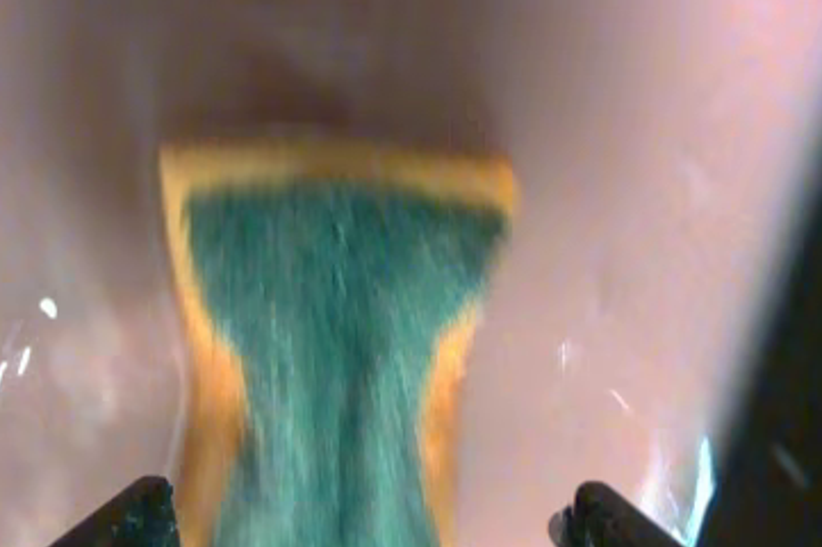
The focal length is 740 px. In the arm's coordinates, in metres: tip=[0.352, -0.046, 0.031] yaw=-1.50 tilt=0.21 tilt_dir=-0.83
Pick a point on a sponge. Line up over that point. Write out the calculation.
Sponge: pixel (333, 235)
Where the gripper would land: (344, 428)
Error right in the image ~ -0.001 m
Error up in the image ~ 0.030 m
Image right, in the arm's axes = (cos(yaw), sin(yaw)) = (cos(-1.50), sin(-1.50)) = (0.071, -0.997)
Image up, in the arm's axes = (-sin(yaw), cos(yaw)) = (0.997, 0.071)
Move = error right * image right + error up * image up = -0.001 * (0.071, -0.997) + 0.030 * (0.997, 0.071) = (0.030, 0.003) m
Goal = tip + move = (0.352, -0.046) + (0.030, 0.003) = (0.382, -0.043) m
Length of the move = sqrt(0.030**2 + 0.003**2) = 0.030 m
Lined up before moving (within 0.02 m)? 0.030 >= 0.02, so no
